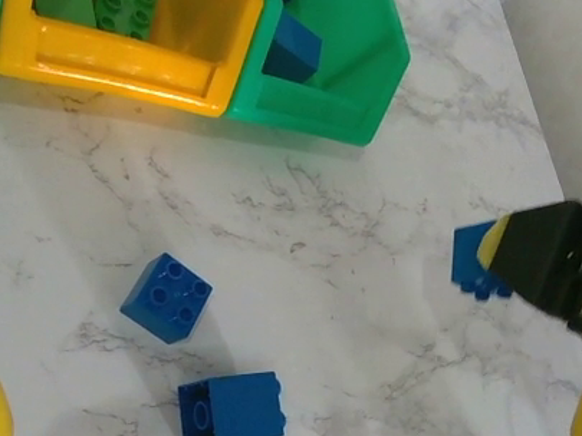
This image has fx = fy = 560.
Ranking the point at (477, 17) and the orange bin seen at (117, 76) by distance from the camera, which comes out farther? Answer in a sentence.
Between the point at (477, 17) and the orange bin seen at (117, 76), the greater distance from the camera belongs to the point at (477, 17).
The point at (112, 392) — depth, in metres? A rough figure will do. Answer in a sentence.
Seen from the camera, the point at (112, 392) lies at a depth of 0.26 metres.
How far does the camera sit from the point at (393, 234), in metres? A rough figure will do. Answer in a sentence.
The point at (393, 234) appears at a camera distance of 0.43 metres.
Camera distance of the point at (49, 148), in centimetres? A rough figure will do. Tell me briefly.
The point at (49, 148) sits 28 centimetres from the camera.
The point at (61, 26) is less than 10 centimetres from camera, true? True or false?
false
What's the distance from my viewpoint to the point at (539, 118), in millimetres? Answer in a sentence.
From the viewpoint of this photo, the point at (539, 118) is 726 millimetres away.
